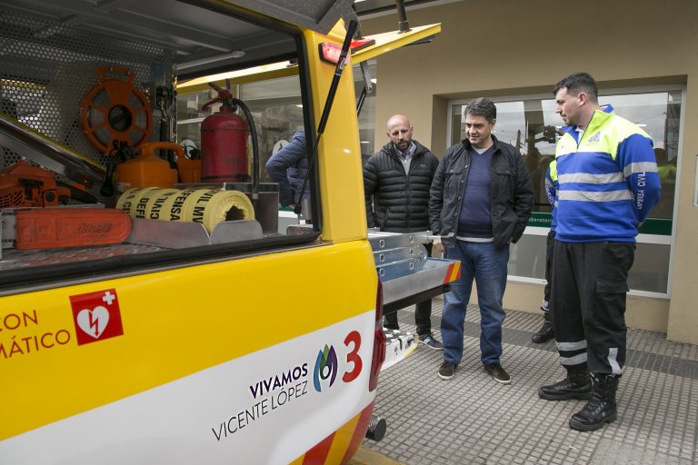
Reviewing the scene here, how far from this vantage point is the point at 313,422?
169 centimetres

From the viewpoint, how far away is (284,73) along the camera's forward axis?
278 centimetres

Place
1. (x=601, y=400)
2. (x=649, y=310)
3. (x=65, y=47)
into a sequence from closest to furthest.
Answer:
1. (x=65, y=47)
2. (x=601, y=400)
3. (x=649, y=310)

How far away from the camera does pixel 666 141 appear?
5.46 meters

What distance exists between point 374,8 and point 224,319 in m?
5.75

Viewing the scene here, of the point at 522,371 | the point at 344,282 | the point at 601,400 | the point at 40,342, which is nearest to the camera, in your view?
the point at 40,342

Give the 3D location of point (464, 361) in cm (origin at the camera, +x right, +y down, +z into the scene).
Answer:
(98, 110, 453)

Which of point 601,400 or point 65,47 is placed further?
point 601,400

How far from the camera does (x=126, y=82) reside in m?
2.34

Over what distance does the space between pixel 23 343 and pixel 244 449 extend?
0.67 m

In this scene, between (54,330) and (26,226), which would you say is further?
(26,226)

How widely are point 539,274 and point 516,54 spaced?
2.48m

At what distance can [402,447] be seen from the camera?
10.1ft

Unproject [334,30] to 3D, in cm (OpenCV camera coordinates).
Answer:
(-5, -71, 187)

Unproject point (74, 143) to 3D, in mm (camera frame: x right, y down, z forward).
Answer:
(-1128, -365, 2197)

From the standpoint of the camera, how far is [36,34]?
2.06 m

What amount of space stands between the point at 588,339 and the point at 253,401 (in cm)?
261

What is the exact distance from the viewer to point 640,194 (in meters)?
3.14

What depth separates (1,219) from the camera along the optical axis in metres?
1.39

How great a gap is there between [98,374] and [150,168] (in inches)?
45.9

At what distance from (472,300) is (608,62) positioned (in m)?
2.98

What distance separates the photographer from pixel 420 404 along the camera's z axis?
12.0 ft
